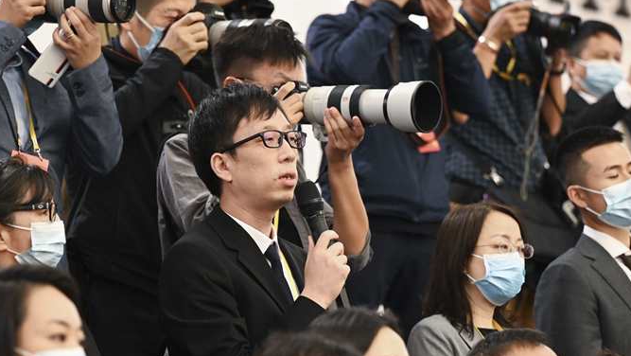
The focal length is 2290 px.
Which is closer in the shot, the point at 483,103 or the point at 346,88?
the point at 346,88

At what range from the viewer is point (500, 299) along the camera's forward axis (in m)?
6.10

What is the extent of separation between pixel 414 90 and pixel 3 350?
5.73ft

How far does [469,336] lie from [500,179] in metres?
2.19

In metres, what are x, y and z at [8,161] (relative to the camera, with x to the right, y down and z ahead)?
(-0.70, -0.04, 5.25)

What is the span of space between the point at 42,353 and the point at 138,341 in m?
2.27

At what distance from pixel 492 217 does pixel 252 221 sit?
1.15m

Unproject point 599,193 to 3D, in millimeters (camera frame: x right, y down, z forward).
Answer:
(872, 48, 7025)

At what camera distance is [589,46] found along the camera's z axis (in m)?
9.17

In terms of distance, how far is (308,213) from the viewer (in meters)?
5.48

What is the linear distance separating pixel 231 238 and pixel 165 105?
1.52m

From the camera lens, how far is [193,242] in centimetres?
503

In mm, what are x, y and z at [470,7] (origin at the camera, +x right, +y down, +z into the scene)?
(587, -647, 8664)

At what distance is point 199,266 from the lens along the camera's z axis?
16.2 ft

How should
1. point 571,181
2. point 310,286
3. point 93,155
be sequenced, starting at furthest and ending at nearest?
point 571,181, point 93,155, point 310,286

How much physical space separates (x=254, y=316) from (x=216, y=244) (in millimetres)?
214

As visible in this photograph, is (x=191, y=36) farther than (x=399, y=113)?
Yes

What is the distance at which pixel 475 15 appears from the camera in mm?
8648

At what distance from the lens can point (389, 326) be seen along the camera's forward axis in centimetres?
459

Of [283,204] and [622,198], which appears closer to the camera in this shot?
[283,204]

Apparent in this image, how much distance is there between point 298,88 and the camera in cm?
594

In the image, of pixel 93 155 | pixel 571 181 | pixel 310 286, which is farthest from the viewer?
pixel 571 181

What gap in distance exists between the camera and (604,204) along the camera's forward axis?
6997 millimetres
